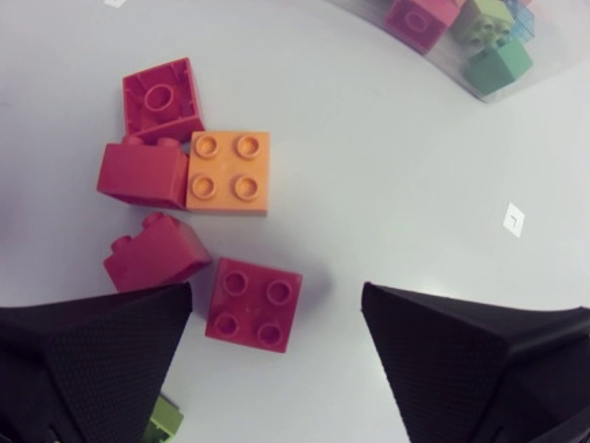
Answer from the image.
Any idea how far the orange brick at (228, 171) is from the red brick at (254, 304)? 5.1 centimeters.
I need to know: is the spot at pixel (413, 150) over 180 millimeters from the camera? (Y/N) N.
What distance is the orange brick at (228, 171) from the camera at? 11.4 centimeters.
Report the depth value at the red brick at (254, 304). 11.0 centimeters.
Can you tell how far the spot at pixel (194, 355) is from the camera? 12.4 centimeters.
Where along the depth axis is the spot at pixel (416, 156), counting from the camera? 14.4 centimeters.
